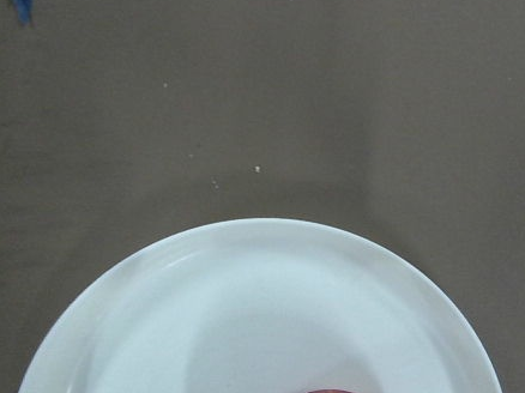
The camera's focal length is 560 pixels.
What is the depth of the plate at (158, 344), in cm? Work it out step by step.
Physical size: about 15.5 cm
Opposite edges: (47, 334), (476, 334)
Size in the image = 476 - 47 = 429 px
Depth = focal length * physical size / size in the image = 560 * 15.5 / 429 = 20.2 cm
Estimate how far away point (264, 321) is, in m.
0.22
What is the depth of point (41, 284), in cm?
22.0
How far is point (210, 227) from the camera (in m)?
0.20
